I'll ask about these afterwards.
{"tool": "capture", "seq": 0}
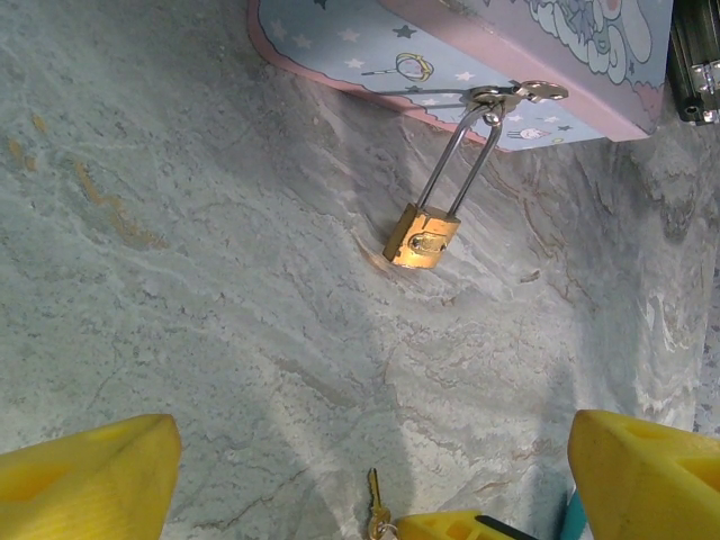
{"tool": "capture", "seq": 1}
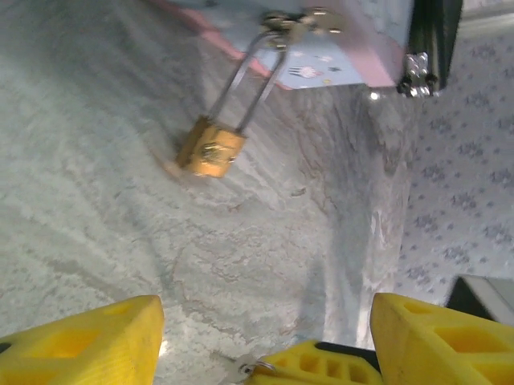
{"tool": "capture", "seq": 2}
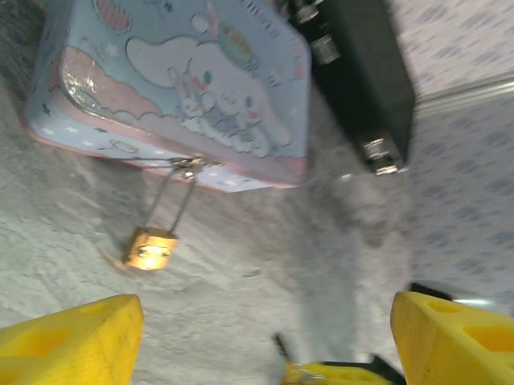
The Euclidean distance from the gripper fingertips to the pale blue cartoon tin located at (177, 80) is 12.8 cm.
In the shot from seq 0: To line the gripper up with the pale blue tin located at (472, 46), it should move 2.9 cm to the right and 7.5 cm up.
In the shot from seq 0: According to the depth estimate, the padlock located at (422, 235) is 18.5 cm from the camera.
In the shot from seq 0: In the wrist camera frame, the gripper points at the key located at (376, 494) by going down.
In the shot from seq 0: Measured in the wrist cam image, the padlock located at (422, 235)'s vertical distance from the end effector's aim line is 0.5 cm up.
